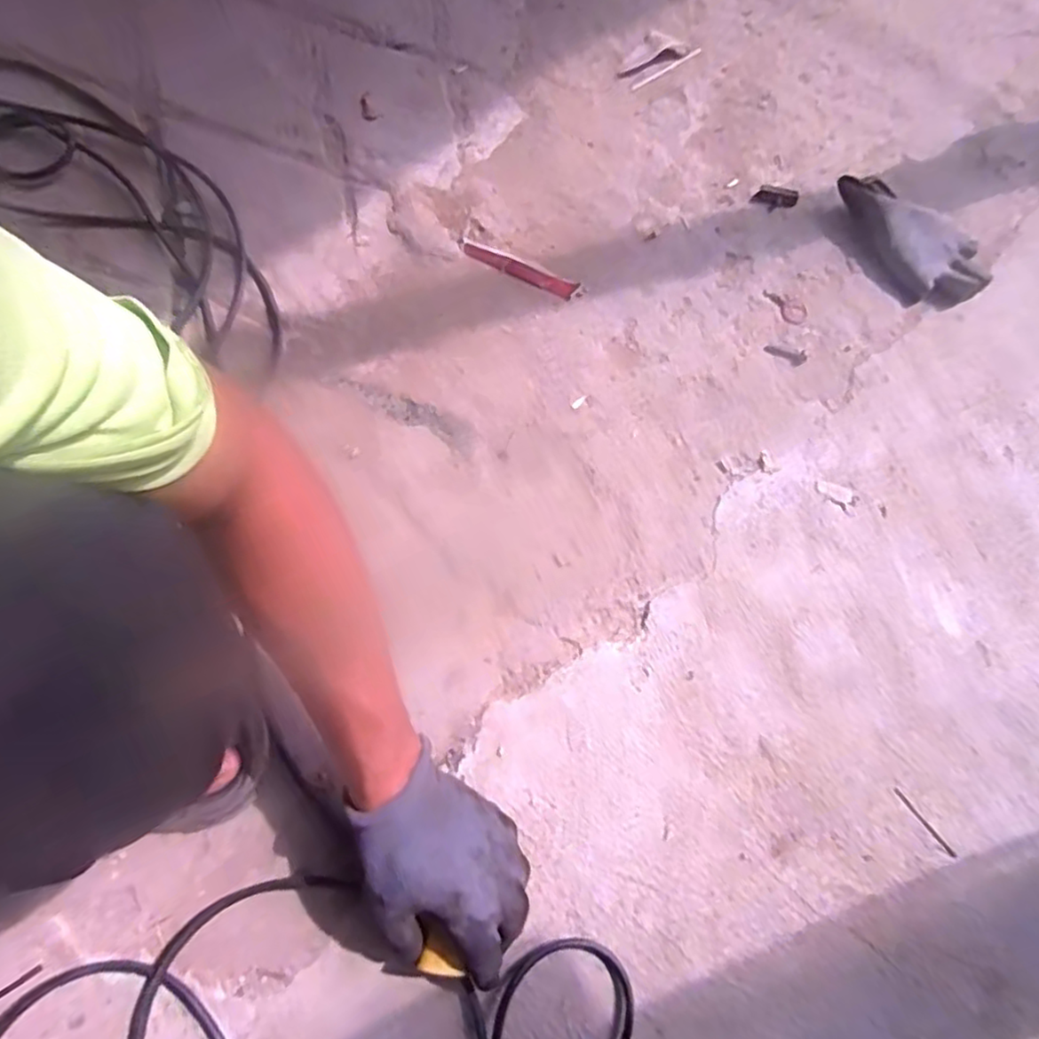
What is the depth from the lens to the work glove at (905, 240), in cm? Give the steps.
Edges: (845, 175), (970, 299)
True span across the line of sight ≈ 18.3 cm
Span in the image = sqrt((970 - 845)^2 + (299 - 175)^2) = 176 px
Focal length ≈ 650 px
Distance = focal length * true span / span in the image = 650 * 18.3 / 176 = 67.6 cm
